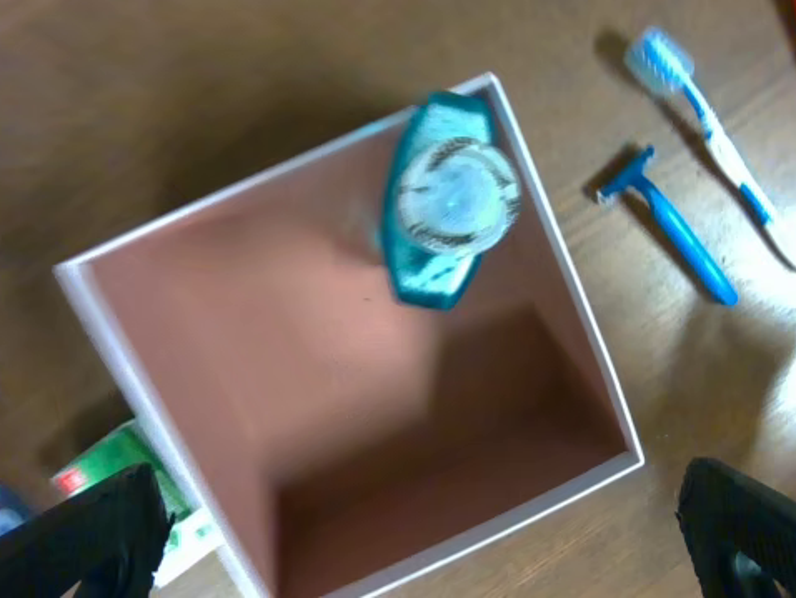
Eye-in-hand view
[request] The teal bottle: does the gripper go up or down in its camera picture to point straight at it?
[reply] Up.
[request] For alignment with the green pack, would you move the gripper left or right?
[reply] Left.
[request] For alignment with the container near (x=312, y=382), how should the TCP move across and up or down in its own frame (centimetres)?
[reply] Left 7.1 centimeters, then down 11.5 centimeters.
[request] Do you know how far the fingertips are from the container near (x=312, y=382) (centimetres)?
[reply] 24.0 centimeters.
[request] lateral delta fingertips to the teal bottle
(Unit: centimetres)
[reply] Right 0.5 centimeters.
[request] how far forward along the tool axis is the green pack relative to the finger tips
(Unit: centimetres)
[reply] 15.4 centimeters.
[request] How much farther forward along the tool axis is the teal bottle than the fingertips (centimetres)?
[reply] 6.8 centimeters.
